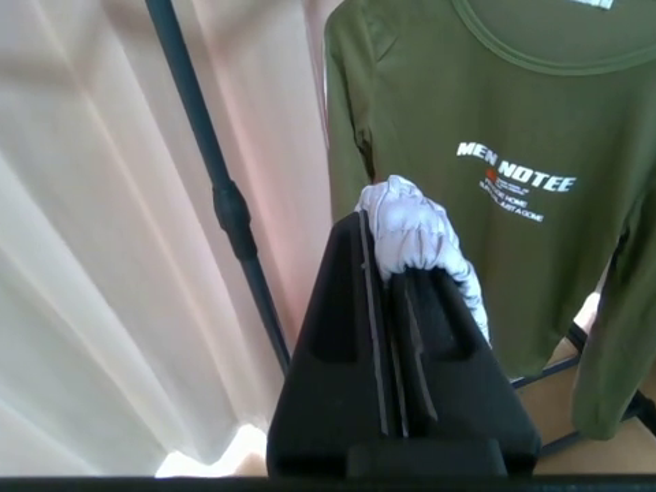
Tell me if the spot at x=194, y=362 is nearer to the camera than 50 centimeters. Write 1 for yes and 0 for no.
0
Tell me if the spot at x=571, y=160 is nearer to the camera than 100 centimeters. Write 1 for yes and 0 for no.
1
Tell me if the spot at x=561, y=427 is nearer to the camera than 200 centimeters. Write 1 for yes and 0 for no.
1
